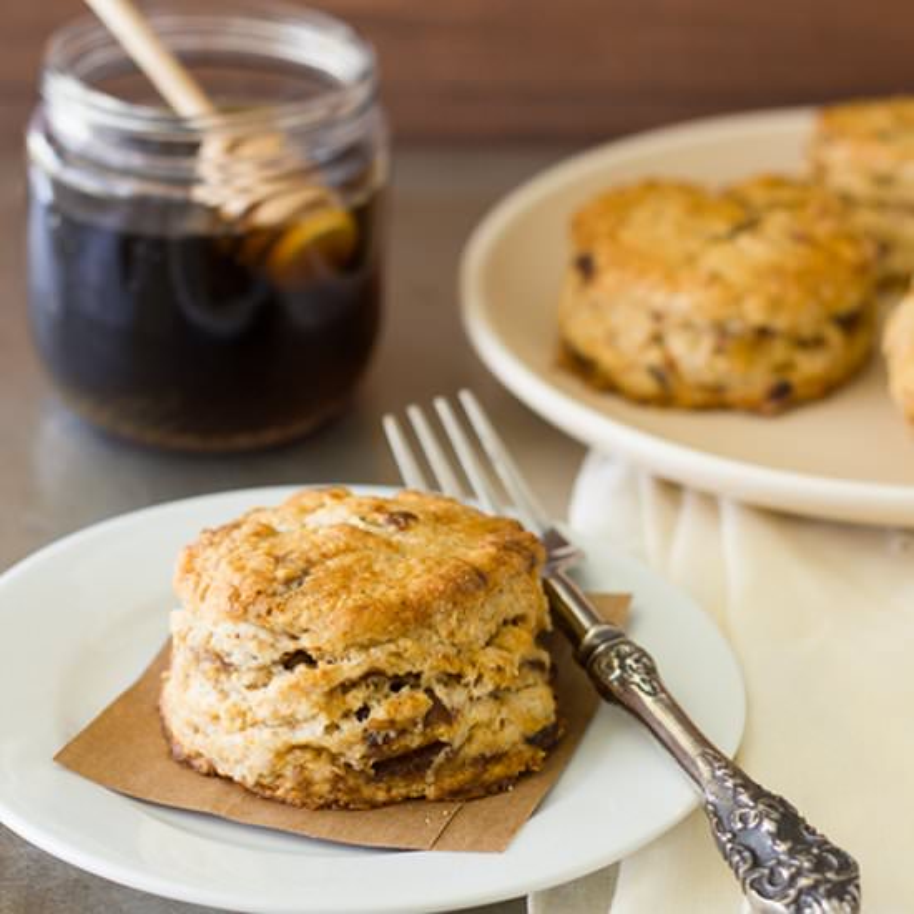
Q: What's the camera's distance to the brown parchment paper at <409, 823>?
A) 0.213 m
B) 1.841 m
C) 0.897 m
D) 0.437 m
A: D
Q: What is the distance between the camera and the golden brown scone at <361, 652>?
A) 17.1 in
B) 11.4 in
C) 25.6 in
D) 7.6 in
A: A
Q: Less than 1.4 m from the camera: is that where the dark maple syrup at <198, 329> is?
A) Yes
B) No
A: A
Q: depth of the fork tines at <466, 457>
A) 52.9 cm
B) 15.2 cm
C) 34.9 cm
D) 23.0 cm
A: A
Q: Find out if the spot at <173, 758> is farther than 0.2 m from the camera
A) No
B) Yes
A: B
